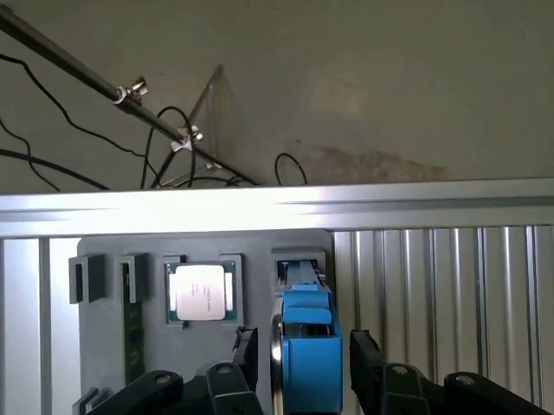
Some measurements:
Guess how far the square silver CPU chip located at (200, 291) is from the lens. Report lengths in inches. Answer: Maybe 10.1 inches.
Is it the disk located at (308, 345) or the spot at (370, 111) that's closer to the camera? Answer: The disk located at (308, 345) is in front.
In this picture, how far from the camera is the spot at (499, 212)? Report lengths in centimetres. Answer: Maybe 27.2 centimetres.
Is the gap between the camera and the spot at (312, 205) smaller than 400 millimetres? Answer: yes
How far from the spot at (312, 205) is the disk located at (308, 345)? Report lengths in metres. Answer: Close to 0.170 metres.
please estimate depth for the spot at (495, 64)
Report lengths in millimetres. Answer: It's roughly 1107 millimetres from the lens.
